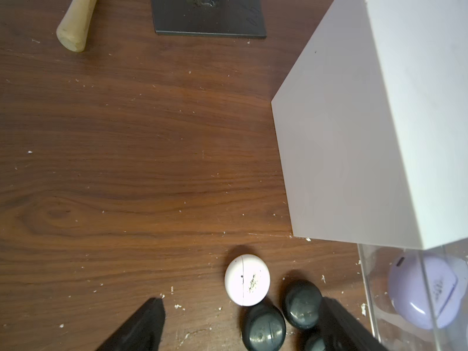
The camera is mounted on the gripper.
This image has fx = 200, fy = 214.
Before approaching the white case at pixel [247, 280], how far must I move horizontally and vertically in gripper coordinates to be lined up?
It's 0.8 centimetres right and 8.4 centimetres down in the gripper's frame.
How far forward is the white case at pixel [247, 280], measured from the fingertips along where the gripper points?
7.9 centimetres more.
